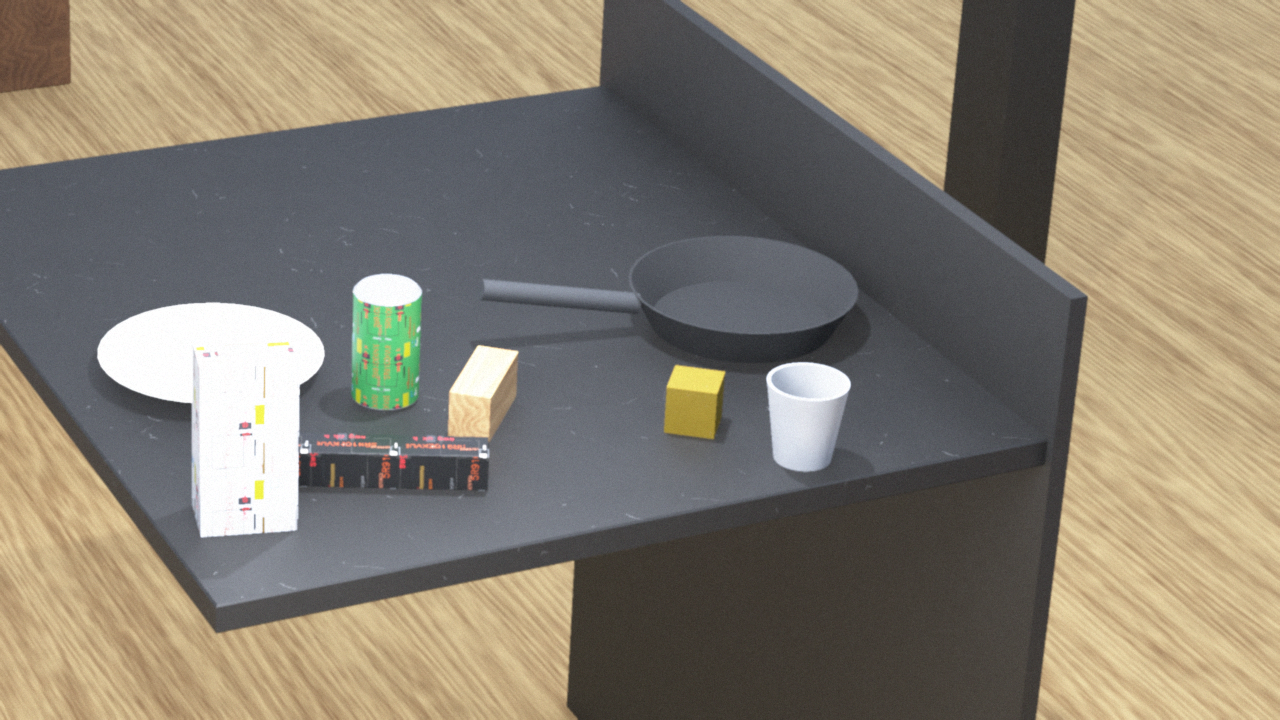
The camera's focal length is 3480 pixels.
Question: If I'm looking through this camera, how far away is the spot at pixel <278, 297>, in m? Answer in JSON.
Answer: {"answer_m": 3.64}

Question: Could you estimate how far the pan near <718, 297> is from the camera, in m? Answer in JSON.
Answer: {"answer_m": 3.69}

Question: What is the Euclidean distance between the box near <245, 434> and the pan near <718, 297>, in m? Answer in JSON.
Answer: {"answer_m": 0.71}

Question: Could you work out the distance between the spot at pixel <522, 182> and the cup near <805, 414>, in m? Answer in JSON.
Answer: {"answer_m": 0.74}

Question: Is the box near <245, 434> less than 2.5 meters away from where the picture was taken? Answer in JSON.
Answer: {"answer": false}

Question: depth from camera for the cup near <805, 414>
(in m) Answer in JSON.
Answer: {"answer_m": 3.32}

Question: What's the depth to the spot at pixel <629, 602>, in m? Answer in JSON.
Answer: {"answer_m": 4.39}

